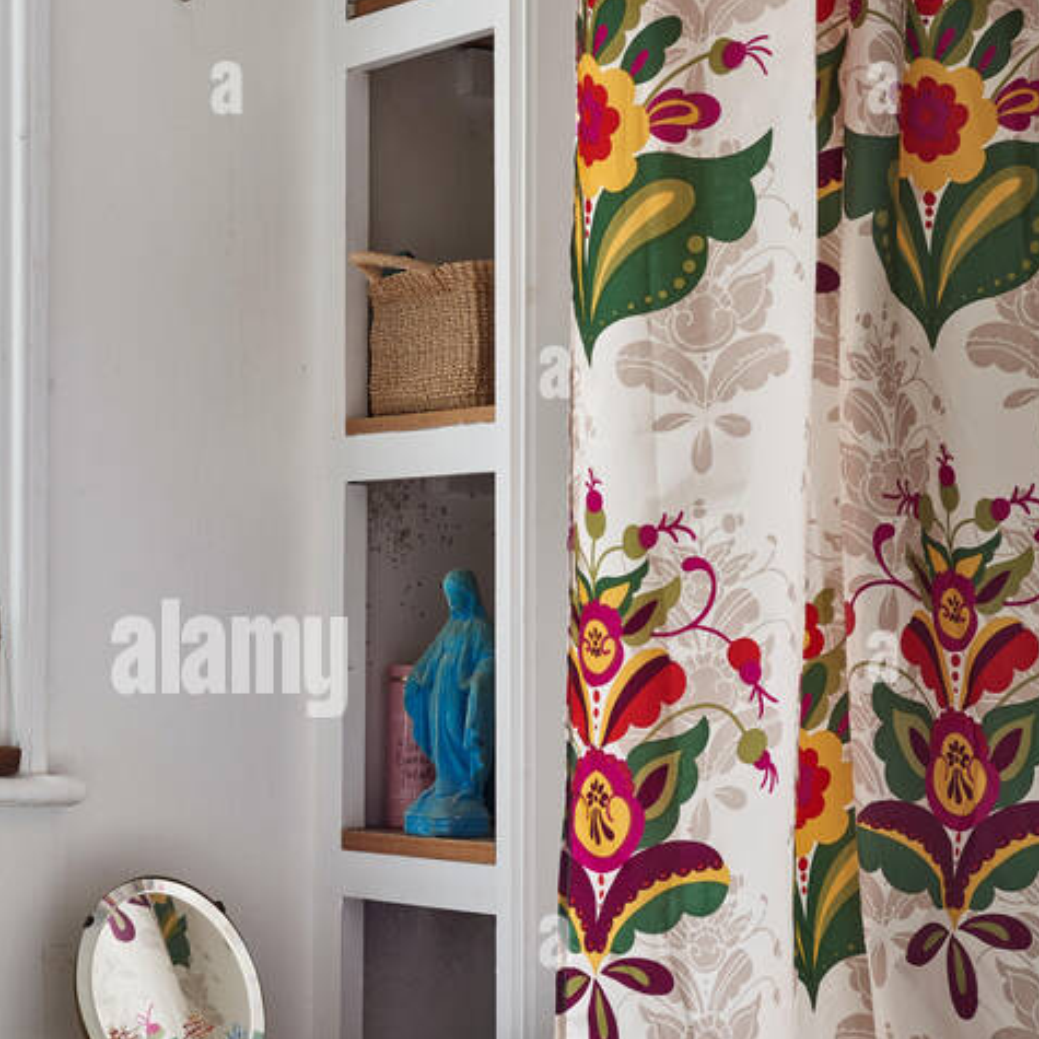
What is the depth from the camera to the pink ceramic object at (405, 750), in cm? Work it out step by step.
Edge pixels: (402, 664), (402, 831)
Physical span across the line of sight ≈ 17.8 cm
Apparent span = 831 − 664 = 167 px
Focal length ≈ 2520 px
Distance from the camera = focal length × physical span / apparent span = 2520 × 17.8 / 167 = 268.6 cm
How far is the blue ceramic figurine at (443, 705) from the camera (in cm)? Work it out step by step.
Edge pixels: (448, 574), (448, 839)
Physical span across the line of sight ≈ 27.2 cm
Apparent span = 839 − 574 = 265 px
Distance from the camera = focal length × physical span / apparent span = 2520 × 27.2 / 265 = 258.7 cm
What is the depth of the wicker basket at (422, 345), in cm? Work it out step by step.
Edge pixels: (405, 255), (405, 416)
Physical span across the line of sight ≈ 16.6 cm
Apparent span = 416 − 255 = 161 px
Distance from the camera = focal length × physical span / apparent span = 2520 × 16.6 / 161 = 259.8 cm
